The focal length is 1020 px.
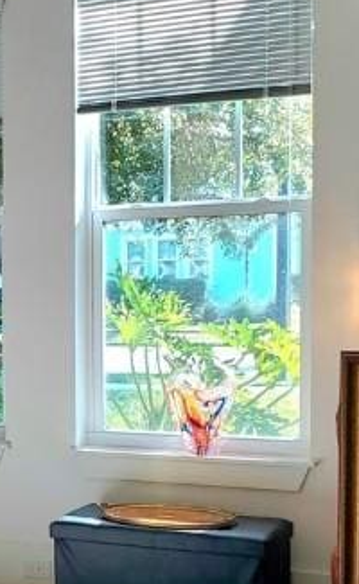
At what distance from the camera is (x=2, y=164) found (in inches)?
158

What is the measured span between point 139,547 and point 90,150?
59.2 inches

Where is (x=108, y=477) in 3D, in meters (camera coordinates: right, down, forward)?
(-0.27, 0.70, 3.89)

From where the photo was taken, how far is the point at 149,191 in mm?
3852

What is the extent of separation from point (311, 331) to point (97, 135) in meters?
1.12

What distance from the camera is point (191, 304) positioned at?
384 cm

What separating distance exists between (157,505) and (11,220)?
124cm

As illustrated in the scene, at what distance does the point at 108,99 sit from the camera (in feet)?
12.5

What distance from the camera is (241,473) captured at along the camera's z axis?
3684 mm

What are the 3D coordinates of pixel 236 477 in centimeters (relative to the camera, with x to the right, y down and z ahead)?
(20, 66, 369)

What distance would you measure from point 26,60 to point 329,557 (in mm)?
2157

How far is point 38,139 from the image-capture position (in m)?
3.92

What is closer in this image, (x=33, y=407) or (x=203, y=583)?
(x=203, y=583)

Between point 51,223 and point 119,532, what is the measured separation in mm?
1212

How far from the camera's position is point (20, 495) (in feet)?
13.2

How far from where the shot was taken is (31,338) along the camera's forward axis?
3.98 m

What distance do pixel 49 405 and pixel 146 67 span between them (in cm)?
135

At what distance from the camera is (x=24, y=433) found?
4012mm

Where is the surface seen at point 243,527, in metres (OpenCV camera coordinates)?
(0.21, 0.78, 3.45)
